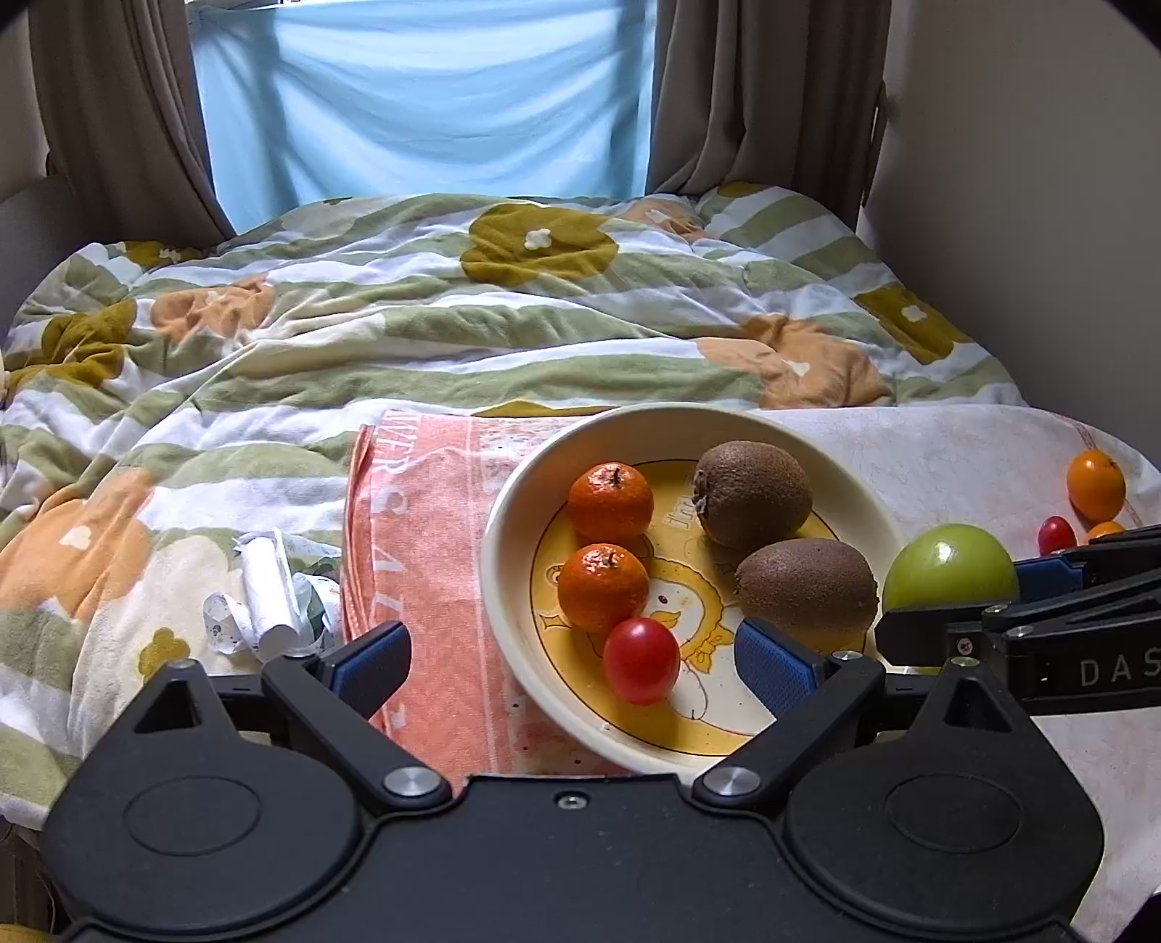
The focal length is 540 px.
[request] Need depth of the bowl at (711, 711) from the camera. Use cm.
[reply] Approximately 20.2 cm
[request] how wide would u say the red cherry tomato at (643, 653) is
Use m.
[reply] Approximately 0.028 m
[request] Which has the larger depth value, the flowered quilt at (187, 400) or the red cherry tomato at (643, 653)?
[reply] The flowered quilt
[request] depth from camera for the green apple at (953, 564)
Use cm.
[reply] Approximately 14.0 cm
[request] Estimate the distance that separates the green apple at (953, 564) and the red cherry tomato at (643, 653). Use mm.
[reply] Approximately 111 mm
